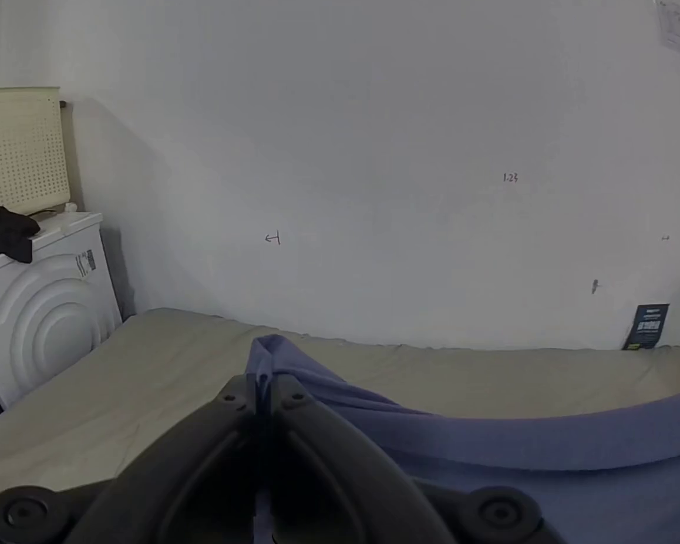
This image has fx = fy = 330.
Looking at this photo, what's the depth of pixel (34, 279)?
About 26 inches.
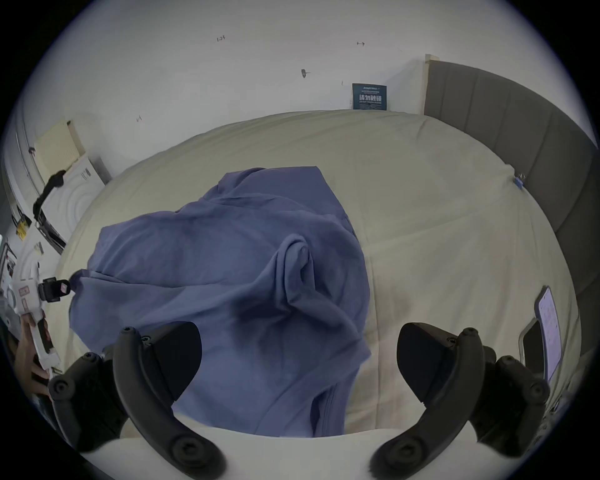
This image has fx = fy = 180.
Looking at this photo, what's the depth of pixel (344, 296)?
About 6 inches.
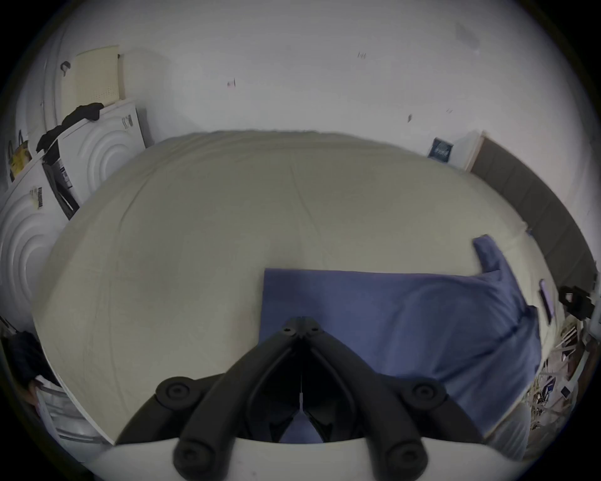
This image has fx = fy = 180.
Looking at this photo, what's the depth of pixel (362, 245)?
About 11 inches.
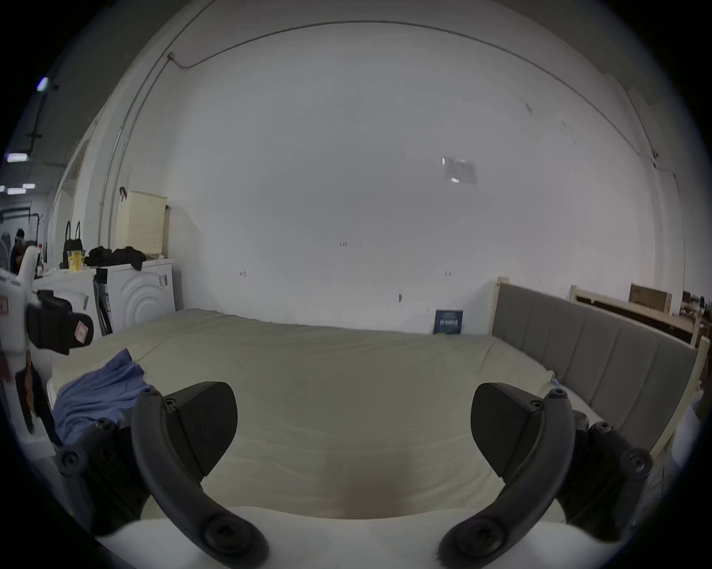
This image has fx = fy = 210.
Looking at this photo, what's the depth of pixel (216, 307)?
About 50 inches.
